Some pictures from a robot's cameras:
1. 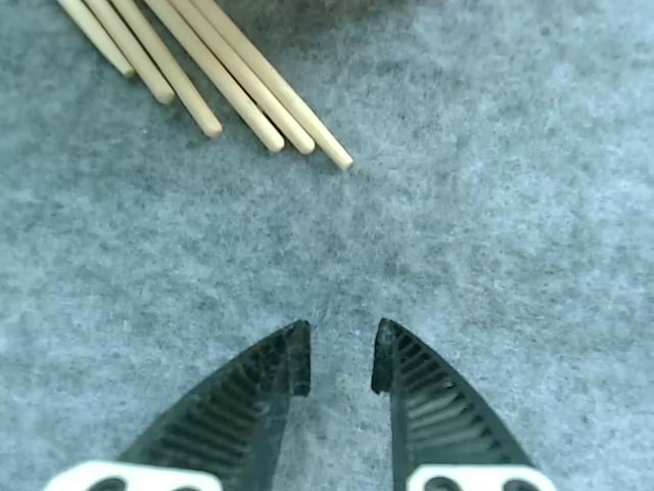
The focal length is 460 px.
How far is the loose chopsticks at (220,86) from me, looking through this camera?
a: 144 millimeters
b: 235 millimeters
a
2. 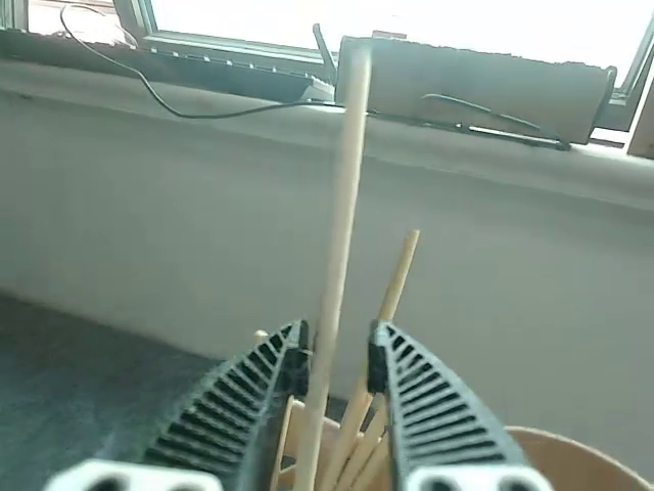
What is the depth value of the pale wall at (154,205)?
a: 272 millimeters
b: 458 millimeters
b
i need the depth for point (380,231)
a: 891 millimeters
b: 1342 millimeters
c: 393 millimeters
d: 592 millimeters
c
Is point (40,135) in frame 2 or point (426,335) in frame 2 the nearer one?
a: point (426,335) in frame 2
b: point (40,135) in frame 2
a
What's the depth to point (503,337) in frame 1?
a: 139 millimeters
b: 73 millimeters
a
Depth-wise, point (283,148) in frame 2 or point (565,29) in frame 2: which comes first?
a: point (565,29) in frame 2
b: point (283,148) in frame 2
b
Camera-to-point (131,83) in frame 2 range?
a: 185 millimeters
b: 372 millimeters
b
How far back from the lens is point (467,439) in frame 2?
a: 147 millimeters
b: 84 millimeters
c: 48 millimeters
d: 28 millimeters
b
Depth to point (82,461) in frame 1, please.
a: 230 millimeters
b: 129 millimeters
b
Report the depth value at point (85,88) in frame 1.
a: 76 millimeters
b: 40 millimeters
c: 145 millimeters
c
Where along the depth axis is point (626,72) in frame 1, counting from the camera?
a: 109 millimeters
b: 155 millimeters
b
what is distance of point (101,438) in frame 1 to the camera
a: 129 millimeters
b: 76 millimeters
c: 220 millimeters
a
